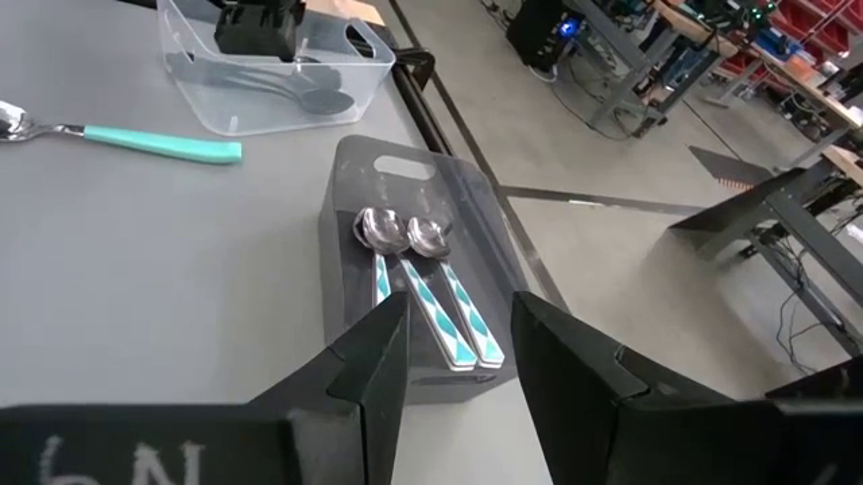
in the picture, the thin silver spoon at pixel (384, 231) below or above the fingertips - Above.
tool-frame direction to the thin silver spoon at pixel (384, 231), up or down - Down.
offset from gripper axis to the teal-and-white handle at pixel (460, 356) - Right 7 mm / down 94 mm.
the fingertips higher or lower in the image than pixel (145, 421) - Higher.
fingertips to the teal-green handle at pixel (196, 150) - 330 mm.
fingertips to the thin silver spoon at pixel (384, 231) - 271 mm.
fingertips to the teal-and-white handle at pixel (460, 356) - 147 mm.
